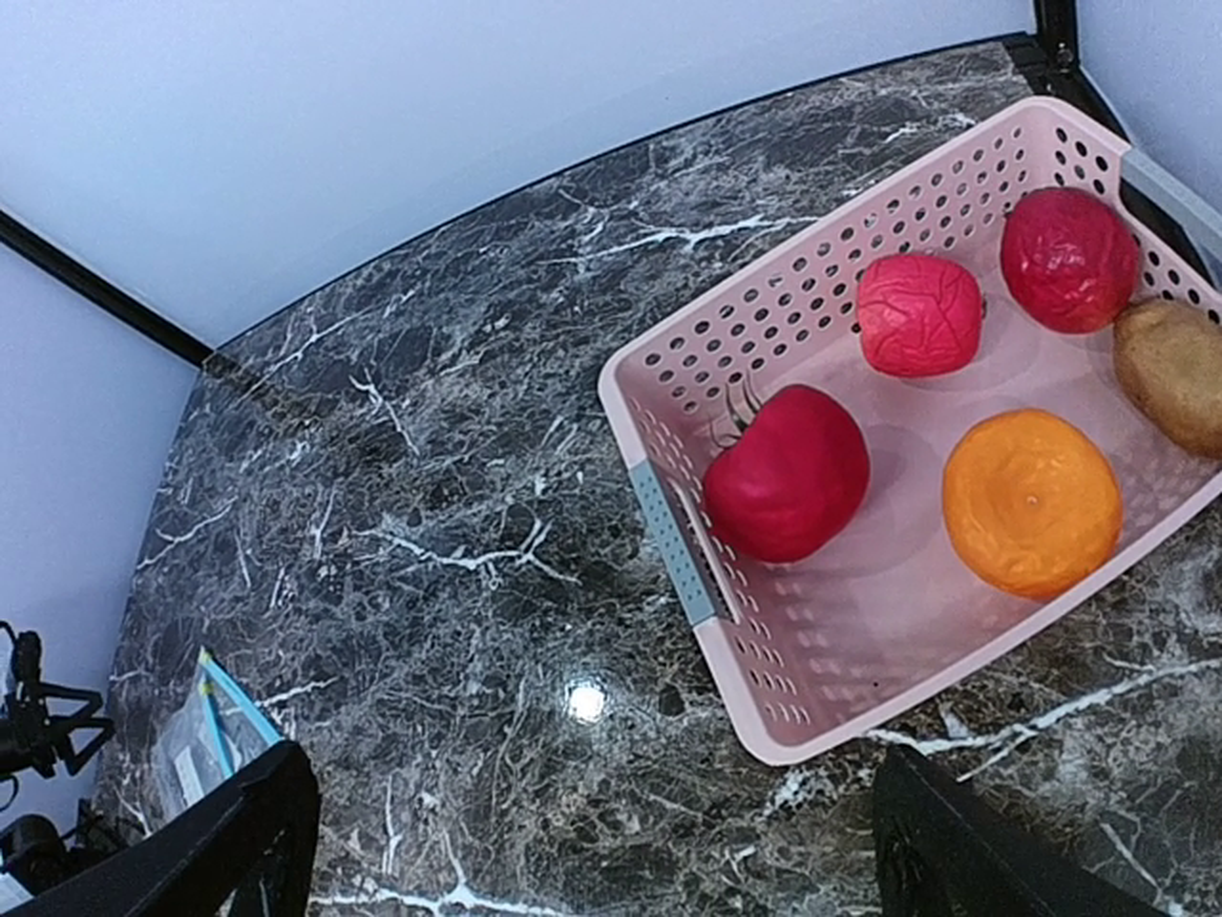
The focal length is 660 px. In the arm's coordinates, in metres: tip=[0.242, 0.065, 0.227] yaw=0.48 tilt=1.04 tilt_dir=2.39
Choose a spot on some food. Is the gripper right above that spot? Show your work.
Food: pixel (1033, 507)
Going straight down, the gripper lands at: (837, 775)
Offset right in the image ≈ 0.103 m
Offset up in the image ≈ 0.089 m
Image right, in the arm's axes = (cos(yaw), sin(yaw)) = (cos(0.48), sin(0.48)) = (0.887, 0.462)
Image up, in the arm's axes = (-sin(yaw), cos(yaw)) = (-0.462, 0.887)
Move = offset right × image right + offset up × image up = 0.103 × (0.887, 0.462) + 0.089 × (-0.462, 0.887) = (0.050, 0.127) m
Target = tip + move = (0.242, 0.065) + (0.050, 0.127) = (0.292, 0.192) m
Distance to move = √(0.050² + 0.127²) = 0.136 m
Lined up (within 0.02 m)? 0.136 ≥ 0.02, so no
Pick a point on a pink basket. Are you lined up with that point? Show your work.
Pink basket: pixel (825, 644)
Going straight down, the gripper lands at: (837, 775)
Offset right in the image ≈ 0.001 m
Offset up in the image ≈ 0.063 m
Image right, in the arm's axes = (cos(yaw), sin(yaw)) = (cos(0.48), sin(0.48)) = (0.887, 0.462)
Image up, in the arm's axes = (-sin(yaw), cos(yaw)) = (-0.462, 0.887)
Move = offset right × image right + offset up × image up = 0.001 × (0.887, 0.462) + 0.063 × (-0.462, 0.887) = (-0.028, 0.056) m
Target = tip + move = (0.242, 0.065) + (-0.028, 0.056) = (0.214, 0.121) m
Distance to move = √((-0.028)² + 0.056²) = 0.063 m
Lined up (within 0.02 m)? 0.063 ≥ 0.02, so no
